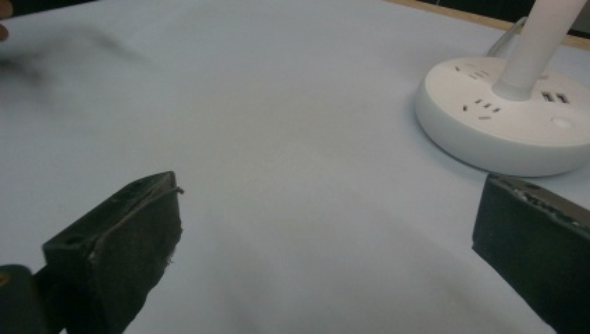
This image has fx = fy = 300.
Depth-wise, point 301,17 exceeds point 487,70 by 16.9 centimeters.
Point 59,287 lies at roughly 5.6 centimeters from the camera.
In this image, the depth of point 248,106 is roughly 25.5 centimeters.
As the crow flies, point 127,301 to point 301,17 is 40.9 centimeters.
When point 57,86 and point 315,169 are compared by distance to the camera, the closer is point 315,169.
The estimated distance from point 315,169 to point 248,106 is 9.1 centimeters.
